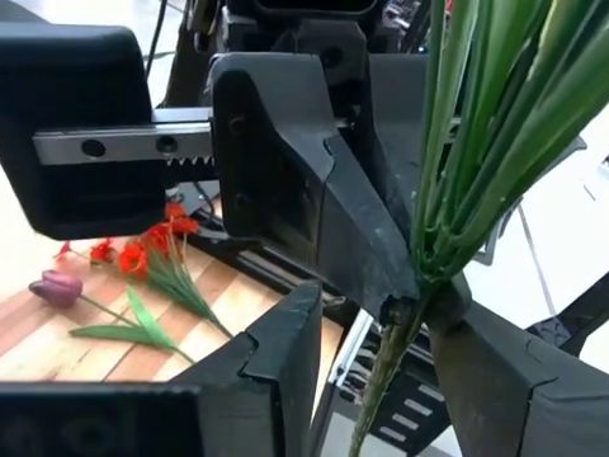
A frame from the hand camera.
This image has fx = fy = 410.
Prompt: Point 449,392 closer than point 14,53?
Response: yes

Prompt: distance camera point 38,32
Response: The camera sees point 38,32 at a depth of 111 millimetres.

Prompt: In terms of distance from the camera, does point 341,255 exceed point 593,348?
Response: no

